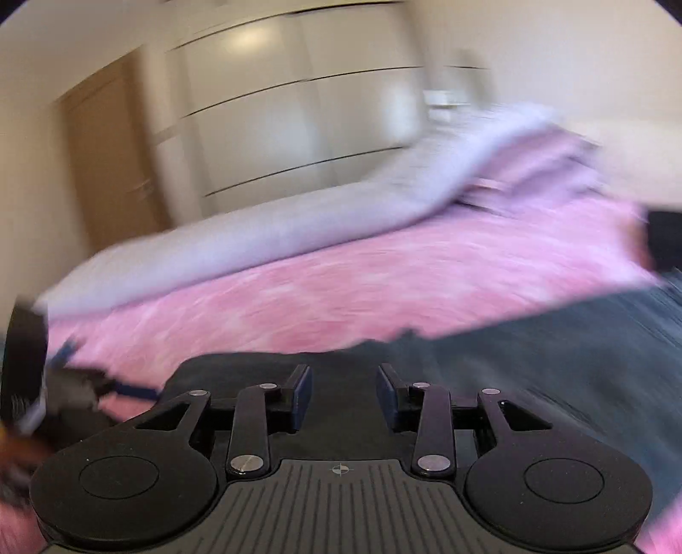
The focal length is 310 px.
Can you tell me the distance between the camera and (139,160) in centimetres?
168.6

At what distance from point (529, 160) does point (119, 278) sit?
3.691ft

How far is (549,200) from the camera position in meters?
0.652

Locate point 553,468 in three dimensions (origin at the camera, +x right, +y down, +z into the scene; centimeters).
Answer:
(4.5, 3.6, 4.7)

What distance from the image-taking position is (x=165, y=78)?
1.576m

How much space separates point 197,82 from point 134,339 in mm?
2014

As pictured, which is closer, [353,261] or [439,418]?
[439,418]

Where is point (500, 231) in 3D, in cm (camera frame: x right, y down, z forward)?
(30.2, -11.6, 53.1)

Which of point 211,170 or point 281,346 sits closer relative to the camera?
point 281,346

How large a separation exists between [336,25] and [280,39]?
405 mm

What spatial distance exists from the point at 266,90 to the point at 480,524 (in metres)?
2.266

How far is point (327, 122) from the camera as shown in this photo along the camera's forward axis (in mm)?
1906

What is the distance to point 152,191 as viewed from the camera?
5.985 ft

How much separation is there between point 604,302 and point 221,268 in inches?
28.53

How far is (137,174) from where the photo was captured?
5.616ft

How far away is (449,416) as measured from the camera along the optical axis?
0.075 m

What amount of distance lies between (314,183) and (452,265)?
1775mm

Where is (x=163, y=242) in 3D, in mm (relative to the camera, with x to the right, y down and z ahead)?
(-454, -133, 730)

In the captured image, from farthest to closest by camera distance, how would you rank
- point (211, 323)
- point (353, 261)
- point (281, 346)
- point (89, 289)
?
point (89, 289), point (353, 261), point (211, 323), point (281, 346)

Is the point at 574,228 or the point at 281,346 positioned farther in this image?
the point at 574,228

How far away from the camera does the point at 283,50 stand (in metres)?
1.668

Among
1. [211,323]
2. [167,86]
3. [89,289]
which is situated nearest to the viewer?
[211,323]

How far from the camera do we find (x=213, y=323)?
442 millimetres
